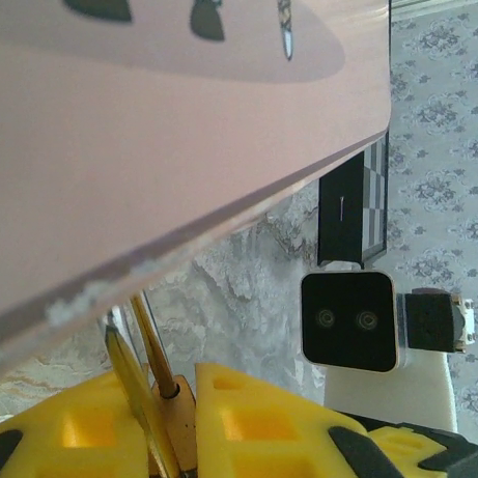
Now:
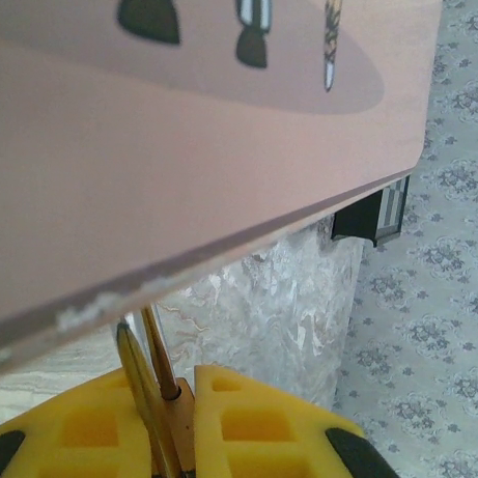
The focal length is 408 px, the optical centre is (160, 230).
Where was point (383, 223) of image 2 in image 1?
[367, 244]
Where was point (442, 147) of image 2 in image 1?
[415, 161]
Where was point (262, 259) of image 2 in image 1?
[248, 299]
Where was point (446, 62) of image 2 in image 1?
[406, 80]
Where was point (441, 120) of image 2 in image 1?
[410, 135]
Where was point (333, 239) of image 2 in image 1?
[319, 265]
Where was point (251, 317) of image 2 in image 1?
[243, 362]
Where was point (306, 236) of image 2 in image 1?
[291, 267]
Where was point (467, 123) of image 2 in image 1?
[435, 136]
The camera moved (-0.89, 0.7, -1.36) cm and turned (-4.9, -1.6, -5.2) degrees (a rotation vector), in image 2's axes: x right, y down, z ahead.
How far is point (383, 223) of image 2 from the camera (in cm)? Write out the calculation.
Same point in image 1: (367, 244)
Lens distortion: small
With the camera's turn undone = (367, 244) rotated by (4.9, 1.6, 5.2) degrees = (381, 229)
Shift in y = 229 - 223 = 6 px, too small to triangulate
Estimated depth ≈ 40.9 cm
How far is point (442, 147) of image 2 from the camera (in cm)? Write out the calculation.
Same point in image 1: (415, 161)
Lens distortion: small
With the camera's turn undone = (415, 161) rotated by (4.9, 1.6, 5.2) degrees = (442, 148)
Shift in y = 148 - 147 = 1 px, too small to triangulate
Estimated depth ≈ 126.2 cm
